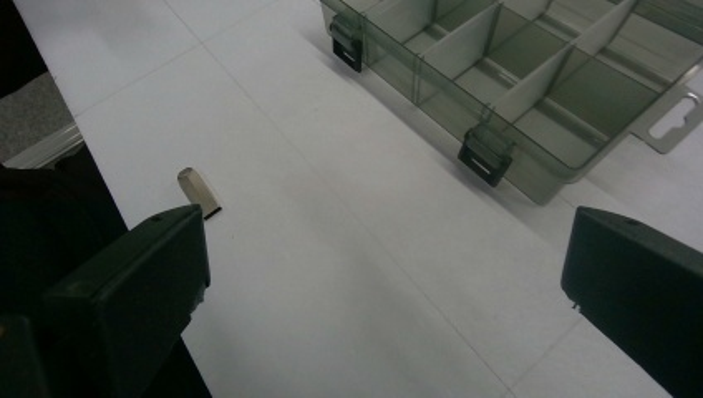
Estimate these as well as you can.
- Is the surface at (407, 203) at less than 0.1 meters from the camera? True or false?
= false
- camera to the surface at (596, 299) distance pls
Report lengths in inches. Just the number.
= 3.2
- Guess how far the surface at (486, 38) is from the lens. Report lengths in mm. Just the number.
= 224
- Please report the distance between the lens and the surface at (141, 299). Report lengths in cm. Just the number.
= 6.4
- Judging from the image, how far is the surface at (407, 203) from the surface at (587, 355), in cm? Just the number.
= 11.0
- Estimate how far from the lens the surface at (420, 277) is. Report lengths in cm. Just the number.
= 18.3
